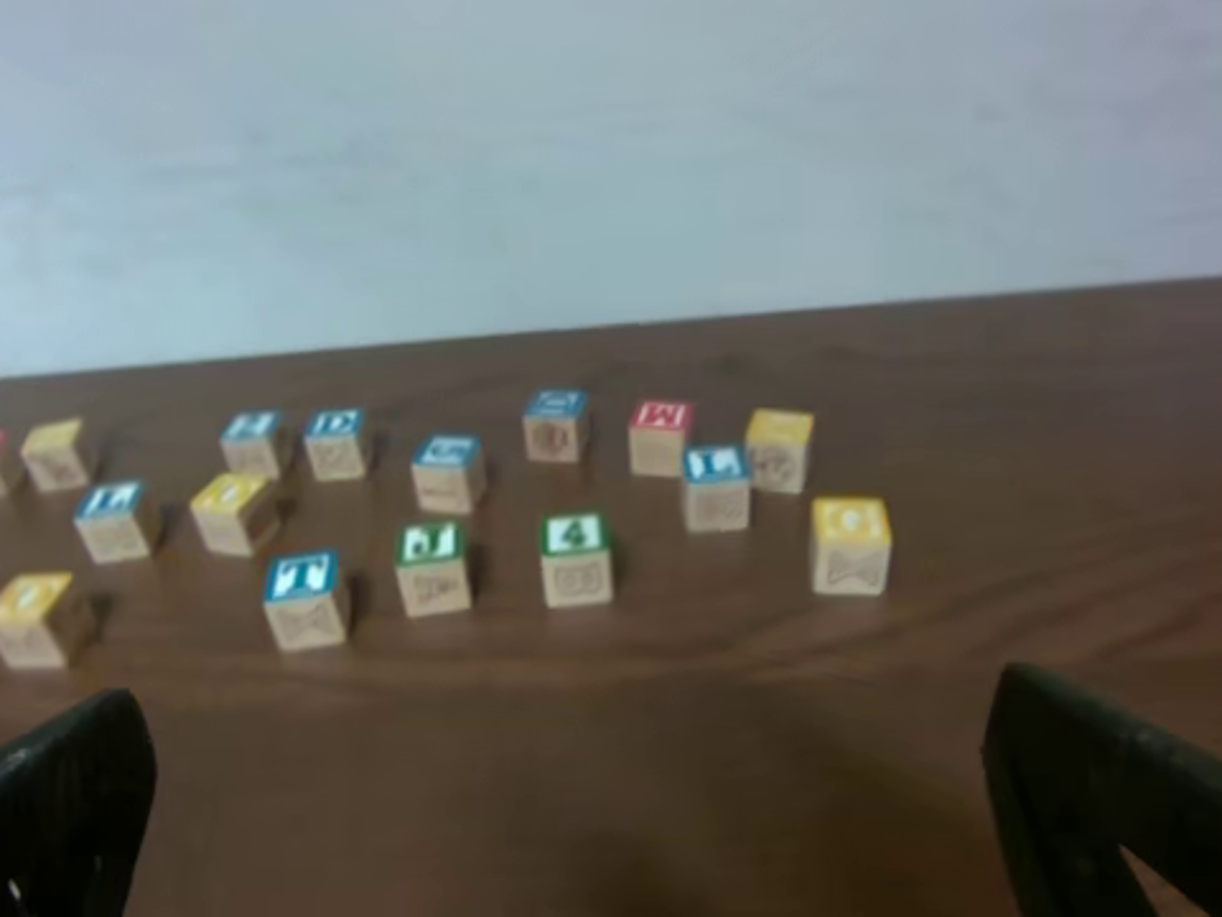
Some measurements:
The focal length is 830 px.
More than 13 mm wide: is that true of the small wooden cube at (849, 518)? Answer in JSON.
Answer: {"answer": true}
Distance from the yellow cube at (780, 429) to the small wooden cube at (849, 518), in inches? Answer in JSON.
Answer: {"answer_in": 3.1}
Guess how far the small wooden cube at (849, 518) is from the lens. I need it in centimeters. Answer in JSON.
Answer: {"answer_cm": 35.9}
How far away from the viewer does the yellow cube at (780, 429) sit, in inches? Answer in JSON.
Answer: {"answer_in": 16.8}
